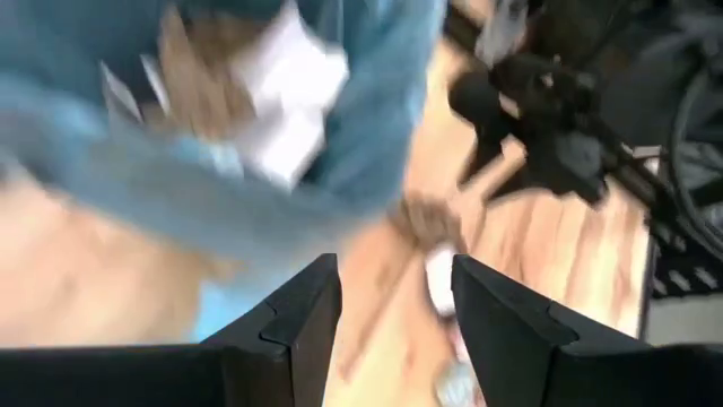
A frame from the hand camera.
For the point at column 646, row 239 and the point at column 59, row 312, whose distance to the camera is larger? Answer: point at column 646, row 239
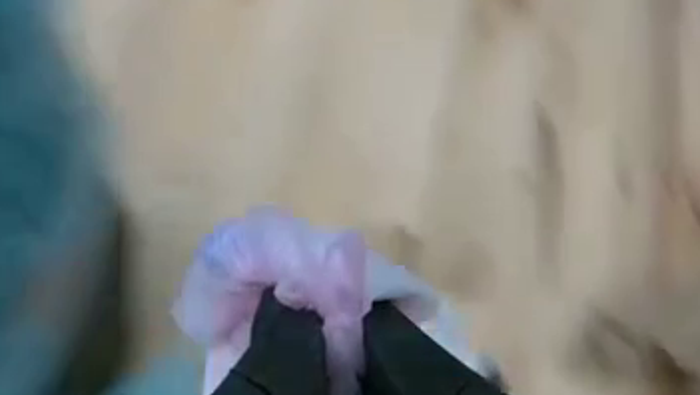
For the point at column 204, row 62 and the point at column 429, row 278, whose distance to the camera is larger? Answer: point at column 204, row 62
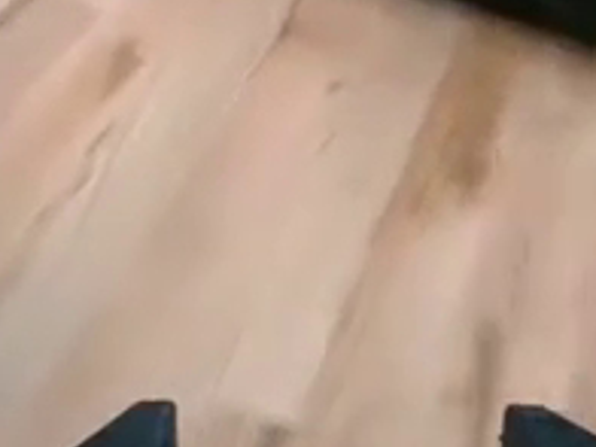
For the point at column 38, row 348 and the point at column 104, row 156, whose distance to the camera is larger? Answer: point at column 104, row 156
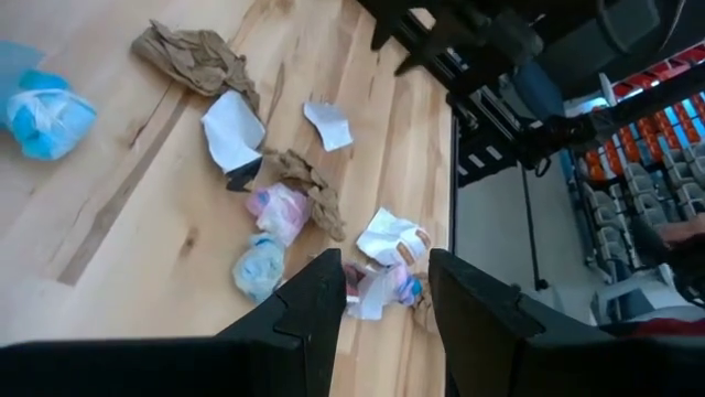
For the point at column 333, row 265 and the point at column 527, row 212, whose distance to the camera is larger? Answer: point at column 527, row 212
